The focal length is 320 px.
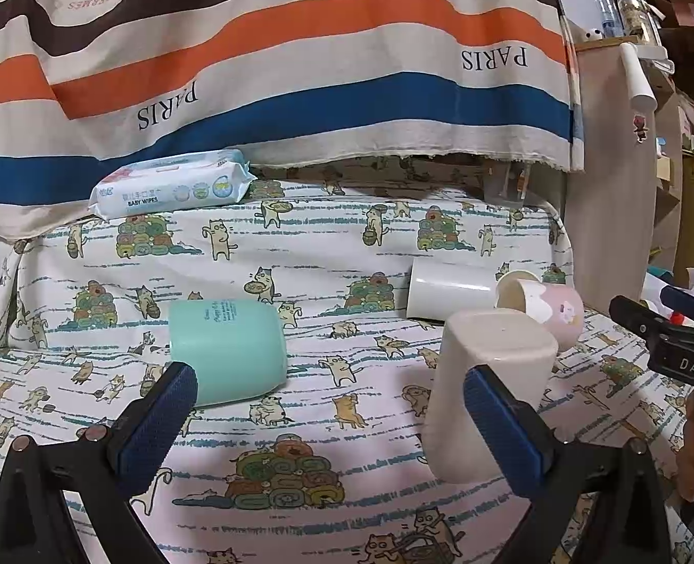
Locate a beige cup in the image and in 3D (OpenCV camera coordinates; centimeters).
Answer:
(454, 411), at (6.4, 7.6, 17.0)

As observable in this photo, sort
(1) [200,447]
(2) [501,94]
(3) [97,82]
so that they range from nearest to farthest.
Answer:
1. (1) [200,447]
2. (3) [97,82]
3. (2) [501,94]

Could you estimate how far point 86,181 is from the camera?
0.319m

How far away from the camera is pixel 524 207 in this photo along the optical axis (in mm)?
491

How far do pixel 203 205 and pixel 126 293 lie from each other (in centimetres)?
15.5

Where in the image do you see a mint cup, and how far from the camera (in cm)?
(227,351), 21.6 cm

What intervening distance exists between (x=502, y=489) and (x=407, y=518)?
0.070 meters

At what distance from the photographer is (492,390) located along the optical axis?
0.308 feet

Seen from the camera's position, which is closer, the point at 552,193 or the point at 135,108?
the point at 135,108

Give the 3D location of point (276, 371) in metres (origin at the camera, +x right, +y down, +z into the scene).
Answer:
(-0.055, 0.071, 0.239)

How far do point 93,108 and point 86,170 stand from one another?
0.298 feet

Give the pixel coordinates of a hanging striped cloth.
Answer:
(251,42)

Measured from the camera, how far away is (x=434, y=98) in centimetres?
35.3

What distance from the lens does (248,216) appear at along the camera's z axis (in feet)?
1.176

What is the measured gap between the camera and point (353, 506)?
0.530ft

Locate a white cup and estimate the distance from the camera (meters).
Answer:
(447,294), 0.381 meters

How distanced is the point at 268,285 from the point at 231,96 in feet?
0.882

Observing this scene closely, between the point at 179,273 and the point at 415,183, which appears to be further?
the point at 415,183

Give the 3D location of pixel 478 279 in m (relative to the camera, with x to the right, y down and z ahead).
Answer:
(0.167, -0.002, 0.378)

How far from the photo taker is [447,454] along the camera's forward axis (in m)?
0.177

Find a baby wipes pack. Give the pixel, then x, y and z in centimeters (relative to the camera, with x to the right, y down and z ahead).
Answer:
[175,184], at (-19.8, -11.3, 31.6)

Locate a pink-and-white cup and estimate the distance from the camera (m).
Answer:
(556, 310), 0.290 m

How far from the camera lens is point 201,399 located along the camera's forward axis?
21.6 cm
